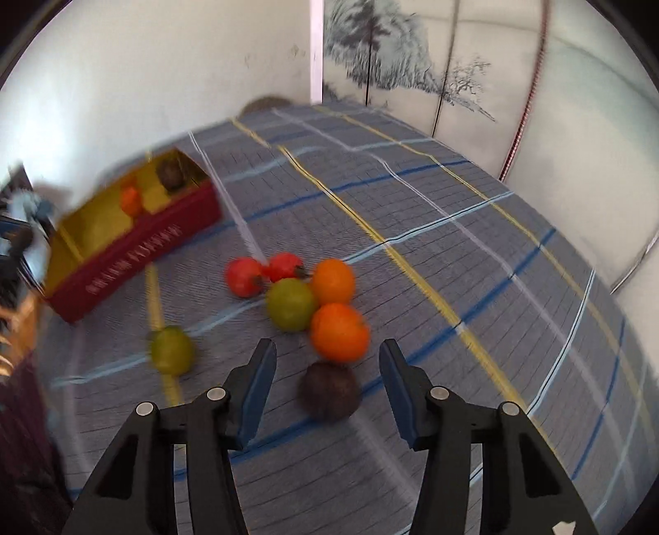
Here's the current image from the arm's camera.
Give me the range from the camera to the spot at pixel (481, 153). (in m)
0.675

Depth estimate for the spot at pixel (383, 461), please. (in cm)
12.6

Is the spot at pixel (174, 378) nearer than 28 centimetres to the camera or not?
yes

